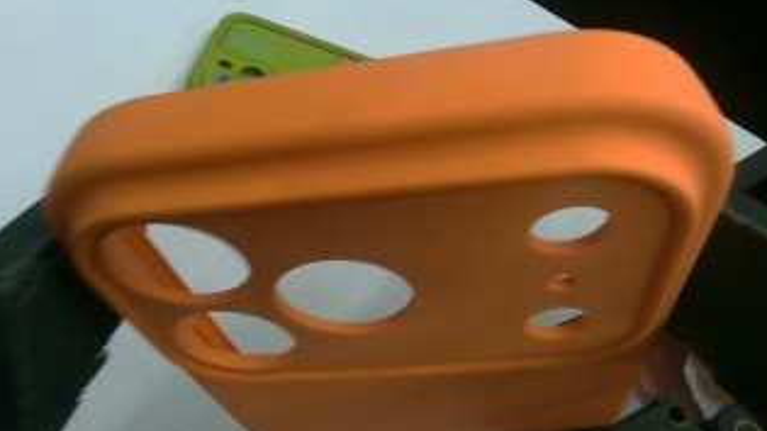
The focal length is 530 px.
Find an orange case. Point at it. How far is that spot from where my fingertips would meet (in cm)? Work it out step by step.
Where the fingertips would meet: at (383, 186), depth ≈ 11.4 cm
Orange case: at (398, 161), depth ≈ 5.5 cm
Forward = object depth − fingertip depth = 5.5 − 11.4 = -5.9 cm
Right of the fingertips ≈ -0.3 cm
Down from the fingertips ≈ -0.6 cm
Straight-line distance = √(forward² + right² + down²) = √((-5.9)² + (-0.3)² + (-0.6)²) = 5.9 cm
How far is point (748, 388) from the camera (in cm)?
6.9
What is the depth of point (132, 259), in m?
0.07
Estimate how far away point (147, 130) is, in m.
0.06
